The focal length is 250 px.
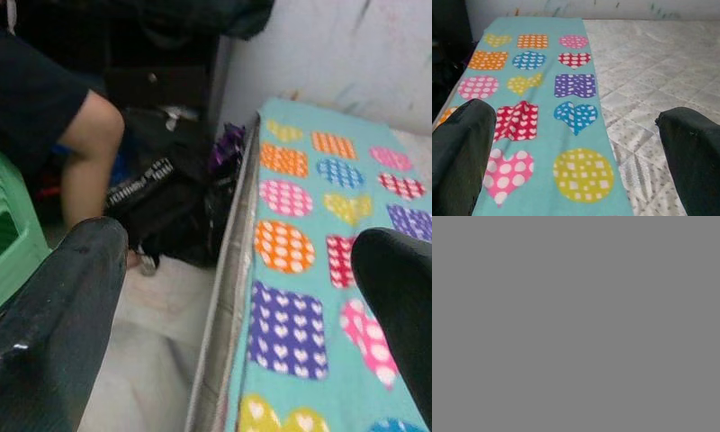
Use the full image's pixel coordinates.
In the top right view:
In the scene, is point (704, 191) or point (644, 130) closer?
point (704, 191)

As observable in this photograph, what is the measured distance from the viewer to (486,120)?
87 millimetres

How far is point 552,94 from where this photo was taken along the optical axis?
2.542 feet

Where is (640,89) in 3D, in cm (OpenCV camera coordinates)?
(21.0, -6.2, 83.0)

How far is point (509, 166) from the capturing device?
549 mm

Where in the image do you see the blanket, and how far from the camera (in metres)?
(545, 81), 0.833 metres

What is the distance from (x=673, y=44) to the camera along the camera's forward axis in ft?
3.690

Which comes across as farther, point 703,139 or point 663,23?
point 663,23

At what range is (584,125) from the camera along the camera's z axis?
0.671 m

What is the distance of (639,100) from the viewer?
784 mm

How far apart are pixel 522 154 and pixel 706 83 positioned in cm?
66.9

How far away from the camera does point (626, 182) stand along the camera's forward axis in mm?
546

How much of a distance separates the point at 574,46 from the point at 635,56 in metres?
0.252

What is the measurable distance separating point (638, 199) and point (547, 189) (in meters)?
0.186

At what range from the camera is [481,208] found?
1.539ft

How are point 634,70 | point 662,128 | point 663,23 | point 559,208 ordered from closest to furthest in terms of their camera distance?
1. point 662,128
2. point 559,208
3. point 634,70
4. point 663,23

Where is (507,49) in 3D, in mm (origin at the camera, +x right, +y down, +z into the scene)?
(-279, -241, 997)

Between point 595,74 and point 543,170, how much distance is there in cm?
44.4
